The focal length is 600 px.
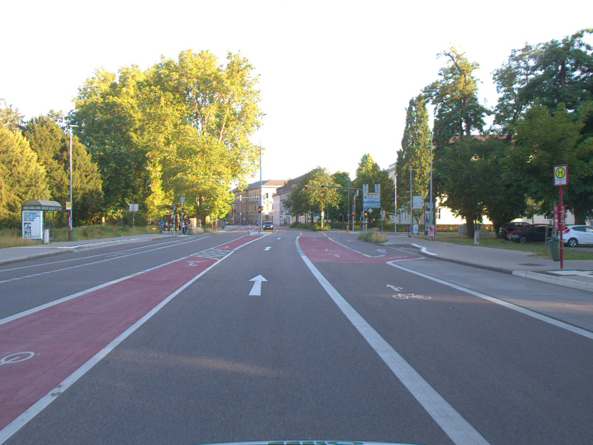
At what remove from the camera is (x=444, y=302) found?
37.5 feet

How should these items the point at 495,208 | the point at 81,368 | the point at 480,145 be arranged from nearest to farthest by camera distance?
the point at 81,368, the point at 480,145, the point at 495,208

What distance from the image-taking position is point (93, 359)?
20.7 ft

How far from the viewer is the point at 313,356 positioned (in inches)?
264

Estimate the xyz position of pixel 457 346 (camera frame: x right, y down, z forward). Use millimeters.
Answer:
(1975, 1451, 7395)

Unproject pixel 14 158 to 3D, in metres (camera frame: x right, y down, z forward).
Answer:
(-34.13, -7.35, 71.66)

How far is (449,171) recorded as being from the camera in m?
50.5

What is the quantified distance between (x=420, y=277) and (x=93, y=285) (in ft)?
28.5

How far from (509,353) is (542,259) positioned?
1727 centimetres

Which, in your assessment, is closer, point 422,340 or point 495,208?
point 422,340

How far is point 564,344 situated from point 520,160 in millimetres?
20170

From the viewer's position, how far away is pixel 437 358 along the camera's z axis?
6.72m

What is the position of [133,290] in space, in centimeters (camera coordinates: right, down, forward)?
(-346, 139, 1269)

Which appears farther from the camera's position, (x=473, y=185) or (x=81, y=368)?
(x=473, y=185)

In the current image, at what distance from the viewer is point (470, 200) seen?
161 feet

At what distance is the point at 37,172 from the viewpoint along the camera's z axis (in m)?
74.5

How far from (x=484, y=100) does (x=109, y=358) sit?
55155 mm

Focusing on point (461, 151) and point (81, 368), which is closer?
point (81, 368)

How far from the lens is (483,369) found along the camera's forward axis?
6.22 meters

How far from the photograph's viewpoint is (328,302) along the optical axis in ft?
36.8

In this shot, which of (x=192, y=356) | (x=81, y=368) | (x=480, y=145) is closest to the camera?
(x=81, y=368)

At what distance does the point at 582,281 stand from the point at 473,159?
3788cm

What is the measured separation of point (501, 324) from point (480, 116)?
51.0 meters
